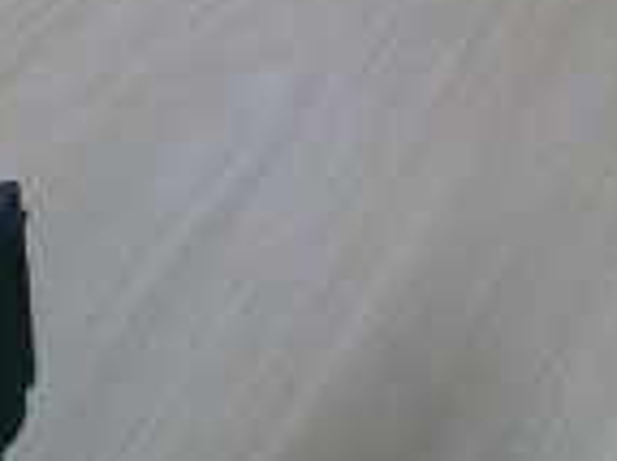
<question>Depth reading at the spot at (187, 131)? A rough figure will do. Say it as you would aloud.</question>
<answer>twenty-two centimetres</answer>
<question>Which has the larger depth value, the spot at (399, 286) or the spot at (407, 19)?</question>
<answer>the spot at (407, 19)</answer>
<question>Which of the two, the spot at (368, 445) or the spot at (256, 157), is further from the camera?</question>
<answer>the spot at (256, 157)</answer>
